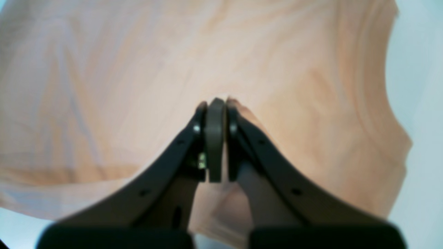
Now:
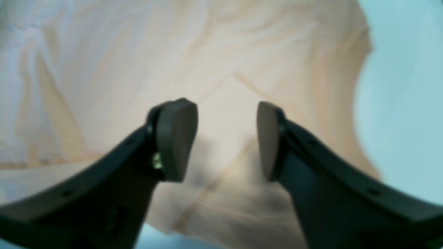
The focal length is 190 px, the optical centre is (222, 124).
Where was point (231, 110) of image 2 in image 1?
[251, 83]
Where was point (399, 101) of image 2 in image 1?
[435, 64]
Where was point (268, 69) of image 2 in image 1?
[288, 40]
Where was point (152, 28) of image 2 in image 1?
[168, 10]
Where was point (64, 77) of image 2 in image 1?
[88, 63]
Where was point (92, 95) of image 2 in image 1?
[114, 78]
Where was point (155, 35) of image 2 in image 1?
[171, 16]
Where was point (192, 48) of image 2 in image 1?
[208, 25]
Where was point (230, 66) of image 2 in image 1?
[248, 40]
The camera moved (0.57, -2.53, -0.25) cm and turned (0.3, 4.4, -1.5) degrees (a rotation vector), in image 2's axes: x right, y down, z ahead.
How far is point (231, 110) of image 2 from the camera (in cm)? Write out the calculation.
Match in image 1: (251, 83)
Lens distortion: small
With the camera's turn undone = (251, 83) rotated by (-0.3, -4.4, 1.5) degrees = (237, 85)
Disparity in y = 85 − 110 = -25 px
Pixels from centre = 85 − 124 = -39 px
Depth = (focal length × move down − pixels from centre × move ahead) / disparity = (190 × (-2.53) − (-39) × (-0.25)) / (-25) = (-480.7 − 9.75) / (-25) = -490.45 / (-25) = 19.6 cm
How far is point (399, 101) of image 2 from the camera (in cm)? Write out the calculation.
Match in image 1: (435, 64)
Lens distortion: too large to triangulate
Depth by eye ≈ 18.0 cm
